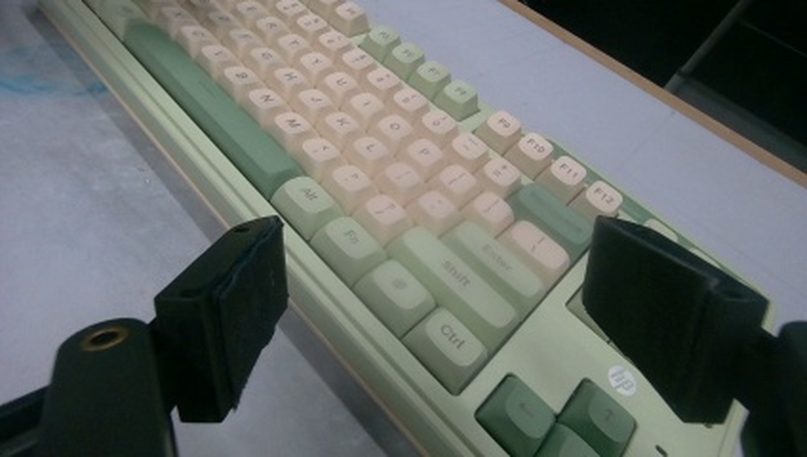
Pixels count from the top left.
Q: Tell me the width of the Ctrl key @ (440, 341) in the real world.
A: 22 mm
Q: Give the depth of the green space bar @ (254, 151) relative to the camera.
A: 158 mm
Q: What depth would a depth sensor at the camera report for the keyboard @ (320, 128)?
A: 179 mm
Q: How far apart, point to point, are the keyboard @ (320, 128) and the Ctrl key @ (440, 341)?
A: 105 mm
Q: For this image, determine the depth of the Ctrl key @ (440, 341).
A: 126 mm
